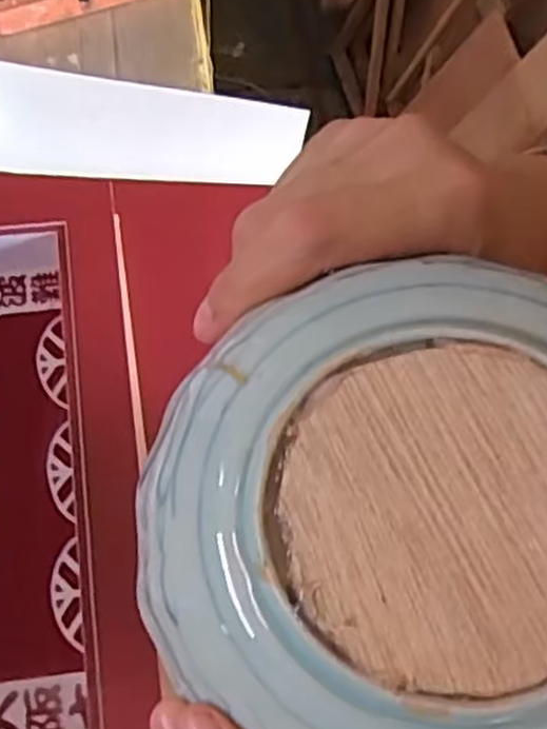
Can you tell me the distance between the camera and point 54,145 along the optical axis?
0.765 m

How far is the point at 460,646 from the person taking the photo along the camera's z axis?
0.170m

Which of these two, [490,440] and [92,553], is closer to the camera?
[490,440]

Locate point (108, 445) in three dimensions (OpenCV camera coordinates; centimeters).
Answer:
(-12.6, 6.1, 60.5)

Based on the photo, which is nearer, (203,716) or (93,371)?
(203,716)

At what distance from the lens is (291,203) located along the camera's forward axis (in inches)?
8.82

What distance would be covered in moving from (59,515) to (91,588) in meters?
0.063

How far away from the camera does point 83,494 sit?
0.583 meters

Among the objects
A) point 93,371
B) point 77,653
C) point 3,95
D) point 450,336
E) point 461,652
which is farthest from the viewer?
point 3,95

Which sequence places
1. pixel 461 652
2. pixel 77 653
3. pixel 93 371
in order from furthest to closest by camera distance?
pixel 93 371 → pixel 77 653 → pixel 461 652

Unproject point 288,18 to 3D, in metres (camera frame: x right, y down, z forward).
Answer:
(0.026, -0.771, 1.884)

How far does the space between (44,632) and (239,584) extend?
0.410 metres

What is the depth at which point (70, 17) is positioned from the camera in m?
0.811

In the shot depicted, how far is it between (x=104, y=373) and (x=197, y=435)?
1.461ft

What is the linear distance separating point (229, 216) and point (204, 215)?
0.021 m

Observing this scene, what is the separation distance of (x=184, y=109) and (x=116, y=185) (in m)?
0.128

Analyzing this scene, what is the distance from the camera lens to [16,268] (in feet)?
2.153

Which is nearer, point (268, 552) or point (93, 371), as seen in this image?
point (268, 552)

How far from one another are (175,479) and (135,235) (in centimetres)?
51.6

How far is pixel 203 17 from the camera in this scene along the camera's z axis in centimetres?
83.7

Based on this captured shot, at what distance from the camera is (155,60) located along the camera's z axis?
0.839 m

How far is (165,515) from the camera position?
19.8 centimetres

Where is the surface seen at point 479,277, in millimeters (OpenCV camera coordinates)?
(49, -21, 208)
